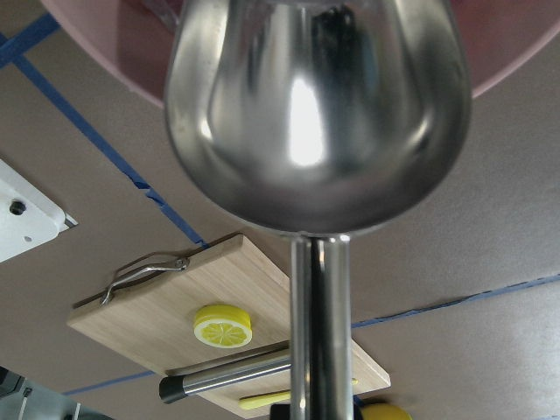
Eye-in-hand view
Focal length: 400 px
Of point (375, 301) and point (313, 134), the one farther from the camera is point (375, 301).
The range from the camera to point (344, 62) is 10.8 cm.
A string stretched from point (367, 64) to point (321, 393) would measure 8.5 cm.
Point (216, 45) is at a depth of 11.5 cm.
Seen from the camera, of point (227, 392) and point (321, 393) the further one is point (227, 392).
